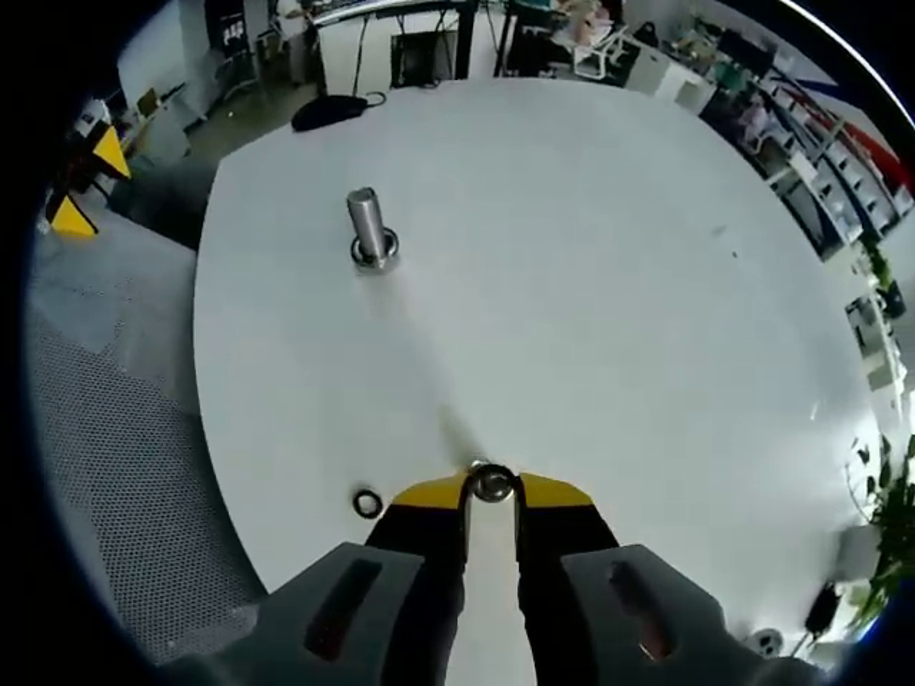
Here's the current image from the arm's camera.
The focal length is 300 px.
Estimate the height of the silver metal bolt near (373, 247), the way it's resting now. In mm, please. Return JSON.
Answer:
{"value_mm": 67}
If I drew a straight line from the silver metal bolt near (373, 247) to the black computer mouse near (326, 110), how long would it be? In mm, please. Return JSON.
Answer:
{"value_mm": 310}
